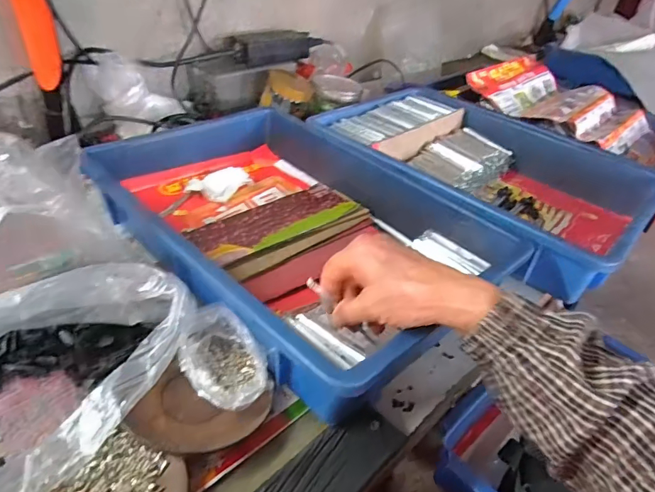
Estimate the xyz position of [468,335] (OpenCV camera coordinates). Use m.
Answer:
(0.093, 0.058, 0.288)

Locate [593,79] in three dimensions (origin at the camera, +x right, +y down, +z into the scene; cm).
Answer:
(70.0, -43.7, 117.4)

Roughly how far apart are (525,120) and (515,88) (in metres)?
0.111

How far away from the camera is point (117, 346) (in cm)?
36.9

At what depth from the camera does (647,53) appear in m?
1.097

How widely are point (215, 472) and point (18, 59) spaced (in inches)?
23.09

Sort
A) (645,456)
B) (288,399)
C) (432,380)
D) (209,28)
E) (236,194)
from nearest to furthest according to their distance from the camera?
(645,456) → (288,399) → (432,380) → (236,194) → (209,28)

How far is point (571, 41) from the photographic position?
1336 millimetres

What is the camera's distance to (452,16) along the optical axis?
4.379 feet

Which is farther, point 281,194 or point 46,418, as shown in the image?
point 281,194

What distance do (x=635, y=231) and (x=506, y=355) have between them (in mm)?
325

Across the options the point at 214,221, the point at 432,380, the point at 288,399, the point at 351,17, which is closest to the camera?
the point at 288,399

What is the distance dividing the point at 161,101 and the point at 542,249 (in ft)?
1.809

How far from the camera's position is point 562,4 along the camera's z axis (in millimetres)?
1536

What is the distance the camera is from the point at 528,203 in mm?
656

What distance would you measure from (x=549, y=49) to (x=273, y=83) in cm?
101.5

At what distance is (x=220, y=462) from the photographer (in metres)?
0.314

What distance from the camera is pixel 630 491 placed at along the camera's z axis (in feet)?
0.787

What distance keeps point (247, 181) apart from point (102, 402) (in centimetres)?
36.0

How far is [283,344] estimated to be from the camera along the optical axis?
0.995 feet

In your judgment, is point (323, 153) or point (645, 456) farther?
point (323, 153)

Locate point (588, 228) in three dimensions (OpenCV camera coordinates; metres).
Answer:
(0.369, -0.024, 0.624)

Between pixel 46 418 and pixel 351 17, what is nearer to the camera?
pixel 46 418
